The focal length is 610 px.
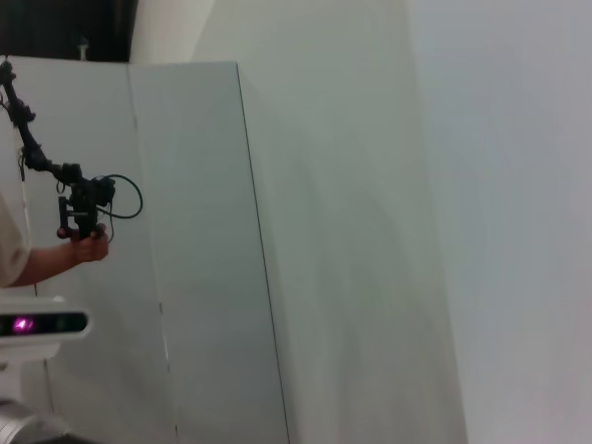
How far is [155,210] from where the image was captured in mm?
2002

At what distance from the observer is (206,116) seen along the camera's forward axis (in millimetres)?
2080

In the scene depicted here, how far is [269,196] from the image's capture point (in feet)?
6.206

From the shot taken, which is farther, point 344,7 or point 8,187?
point 8,187

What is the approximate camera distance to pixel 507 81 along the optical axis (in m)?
0.664

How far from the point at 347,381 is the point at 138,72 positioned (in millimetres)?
1264

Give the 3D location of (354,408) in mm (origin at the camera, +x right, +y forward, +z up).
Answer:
(136, 1407, -433)

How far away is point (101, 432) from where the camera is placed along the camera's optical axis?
1.905 m

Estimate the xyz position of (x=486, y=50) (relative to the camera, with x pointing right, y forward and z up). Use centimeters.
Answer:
(21.4, 69.2, 19.3)

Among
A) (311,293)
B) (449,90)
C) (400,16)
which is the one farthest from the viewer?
(311,293)

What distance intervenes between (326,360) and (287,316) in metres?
0.292

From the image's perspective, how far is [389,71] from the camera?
115.4 centimetres

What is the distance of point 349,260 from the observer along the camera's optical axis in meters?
1.376

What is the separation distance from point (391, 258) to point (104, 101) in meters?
1.251

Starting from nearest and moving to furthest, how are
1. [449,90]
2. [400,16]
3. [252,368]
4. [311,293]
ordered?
[449,90] → [400,16] → [311,293] → [252,368]

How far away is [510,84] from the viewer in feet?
2.162

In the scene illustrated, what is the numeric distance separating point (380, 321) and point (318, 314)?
0.335m

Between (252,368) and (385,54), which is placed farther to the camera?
(252,368)

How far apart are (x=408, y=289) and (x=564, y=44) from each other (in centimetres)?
63.6

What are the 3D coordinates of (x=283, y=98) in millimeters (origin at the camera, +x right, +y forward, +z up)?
(-35, 1716, 348)

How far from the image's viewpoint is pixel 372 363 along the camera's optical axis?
130.8 cm

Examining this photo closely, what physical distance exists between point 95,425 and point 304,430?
0.669 m

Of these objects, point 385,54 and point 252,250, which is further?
point 252,250
